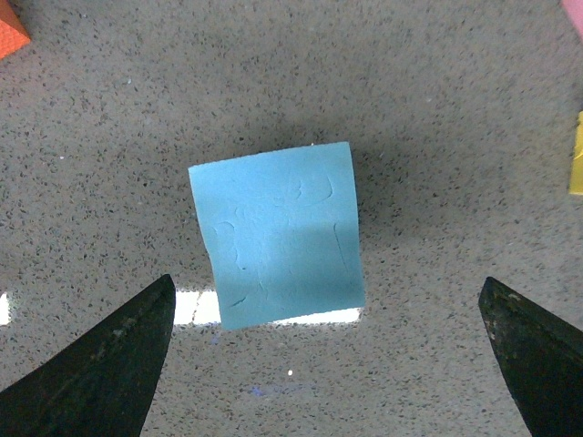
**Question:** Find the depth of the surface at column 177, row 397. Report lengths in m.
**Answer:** 0.242 m

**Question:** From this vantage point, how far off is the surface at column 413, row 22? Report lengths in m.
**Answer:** 0.248 m

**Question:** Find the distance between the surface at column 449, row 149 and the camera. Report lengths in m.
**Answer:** 0.252 m

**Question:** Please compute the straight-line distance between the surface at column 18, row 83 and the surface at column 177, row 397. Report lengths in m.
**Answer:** 0.228 m

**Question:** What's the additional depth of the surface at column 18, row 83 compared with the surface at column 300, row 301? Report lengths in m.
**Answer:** 0.101 m

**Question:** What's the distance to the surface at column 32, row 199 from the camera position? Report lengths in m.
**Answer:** 0.231 m

